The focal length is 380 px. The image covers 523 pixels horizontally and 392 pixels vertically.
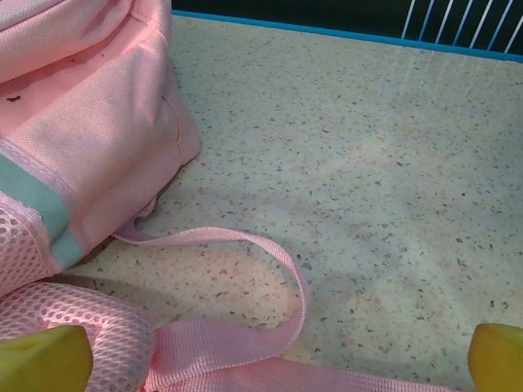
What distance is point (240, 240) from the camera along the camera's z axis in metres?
0.207

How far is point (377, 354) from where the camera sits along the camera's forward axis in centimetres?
16.6

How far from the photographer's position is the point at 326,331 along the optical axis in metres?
0.173

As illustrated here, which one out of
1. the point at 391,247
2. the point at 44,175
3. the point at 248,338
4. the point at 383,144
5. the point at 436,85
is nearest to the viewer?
the point at 44,175

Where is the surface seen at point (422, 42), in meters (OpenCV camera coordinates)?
(0.169, -0.162, 0.396)

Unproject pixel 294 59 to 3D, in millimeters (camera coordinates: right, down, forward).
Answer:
(30, -126, 354)

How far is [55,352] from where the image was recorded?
3.21 inches

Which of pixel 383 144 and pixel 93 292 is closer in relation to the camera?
pixel 93 292

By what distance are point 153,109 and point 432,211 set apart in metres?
0.168

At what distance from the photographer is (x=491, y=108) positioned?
0.308 meters

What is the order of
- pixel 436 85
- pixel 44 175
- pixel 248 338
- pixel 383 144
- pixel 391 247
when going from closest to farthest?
pixel 44 175 → pixel 248 338 → pixel 391 247 → pixel 383 144 → pixel 436 85

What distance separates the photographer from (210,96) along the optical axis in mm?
305

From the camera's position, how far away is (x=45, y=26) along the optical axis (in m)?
0.155

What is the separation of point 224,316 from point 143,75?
0.379 ft

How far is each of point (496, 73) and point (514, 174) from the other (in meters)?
0.149

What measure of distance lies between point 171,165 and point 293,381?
13.2 cm

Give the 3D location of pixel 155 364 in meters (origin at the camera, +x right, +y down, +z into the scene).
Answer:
(-0.040, 0.064, 0.145)

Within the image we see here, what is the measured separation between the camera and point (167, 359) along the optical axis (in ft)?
0.481

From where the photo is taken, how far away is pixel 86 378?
0.308 ft

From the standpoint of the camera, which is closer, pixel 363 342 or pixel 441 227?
pixel 363 342

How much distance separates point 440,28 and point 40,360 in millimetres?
449

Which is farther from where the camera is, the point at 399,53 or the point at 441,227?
the point at 399,53

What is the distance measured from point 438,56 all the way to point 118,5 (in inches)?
12.30
